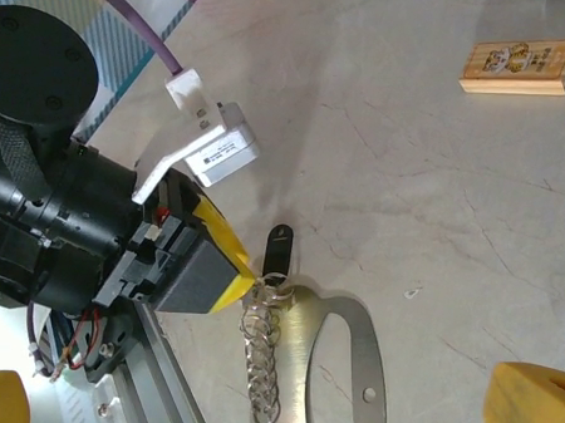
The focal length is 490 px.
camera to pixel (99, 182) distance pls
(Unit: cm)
27.2 cm
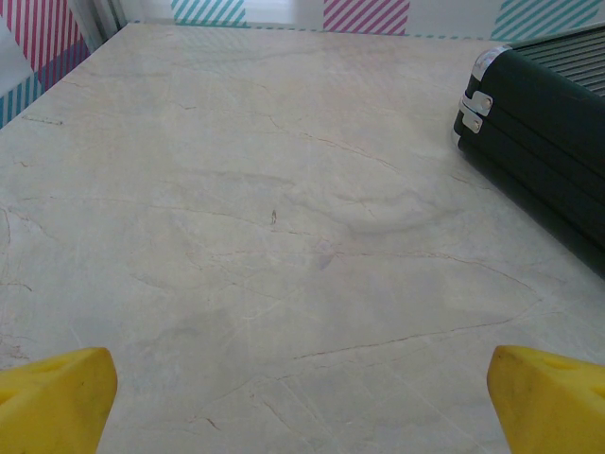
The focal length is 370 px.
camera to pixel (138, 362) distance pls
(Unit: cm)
15.7 cm
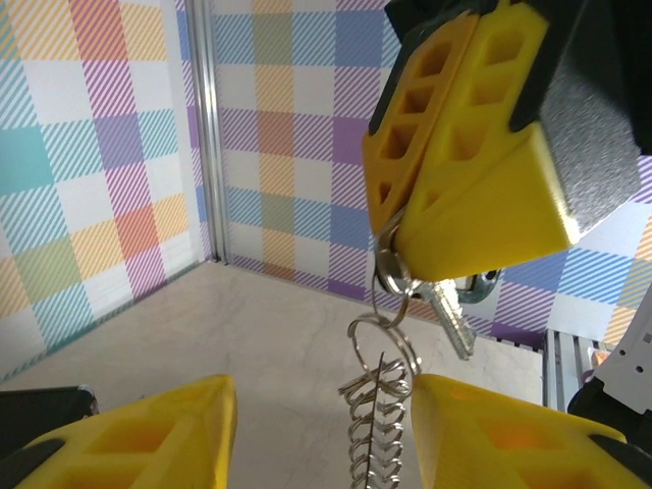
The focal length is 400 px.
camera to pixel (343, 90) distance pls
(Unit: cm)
73.5 cm
